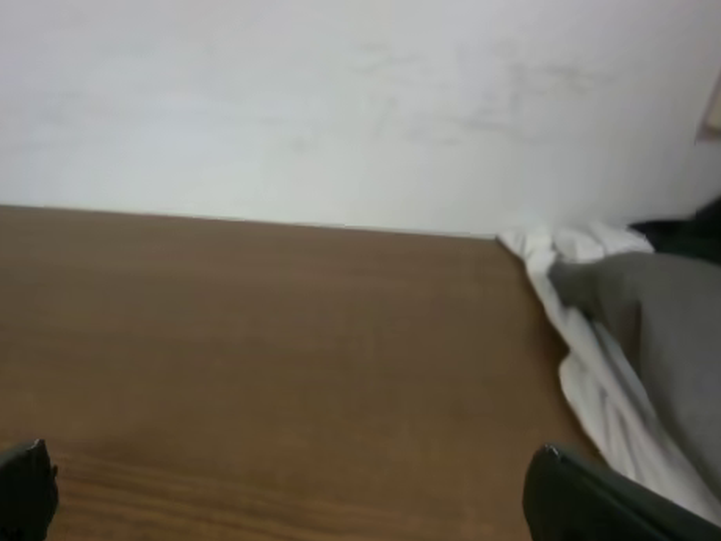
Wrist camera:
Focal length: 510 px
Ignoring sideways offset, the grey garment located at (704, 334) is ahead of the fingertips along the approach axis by 0.20 meters.
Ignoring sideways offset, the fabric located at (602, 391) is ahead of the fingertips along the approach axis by 0.20 meters.
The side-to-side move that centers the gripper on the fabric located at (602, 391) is 0.21 meters right.
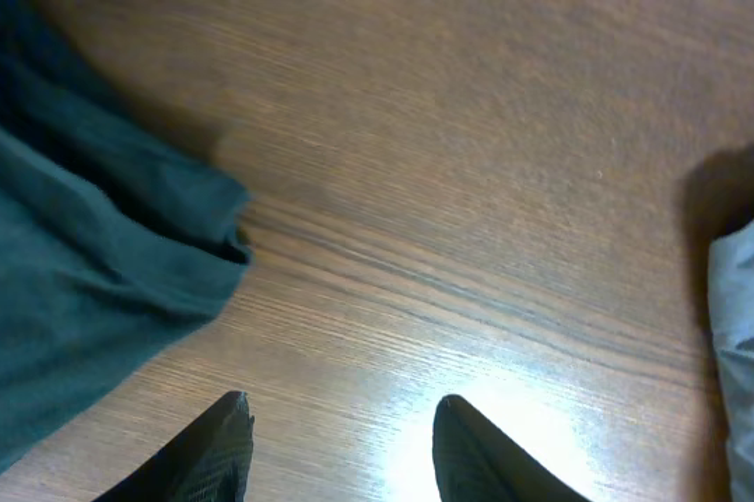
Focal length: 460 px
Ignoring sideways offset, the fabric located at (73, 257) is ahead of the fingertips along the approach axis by 0.13 meters.
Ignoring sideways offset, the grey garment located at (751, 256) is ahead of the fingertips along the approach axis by 0.13 meters.
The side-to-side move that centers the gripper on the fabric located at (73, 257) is 0.13 meters left.
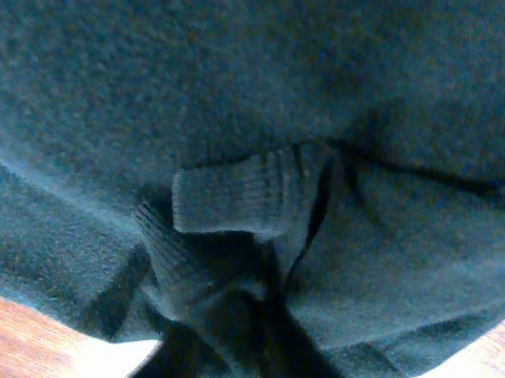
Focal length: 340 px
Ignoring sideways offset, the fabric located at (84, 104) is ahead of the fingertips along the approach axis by 0.03 meters.
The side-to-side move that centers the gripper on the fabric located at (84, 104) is 0.04 meters left.
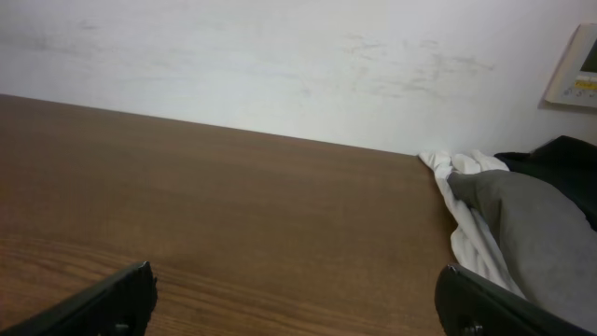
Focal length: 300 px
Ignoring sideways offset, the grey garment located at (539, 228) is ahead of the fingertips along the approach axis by 0.18 meters.
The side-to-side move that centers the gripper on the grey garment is 0.25 meters right.
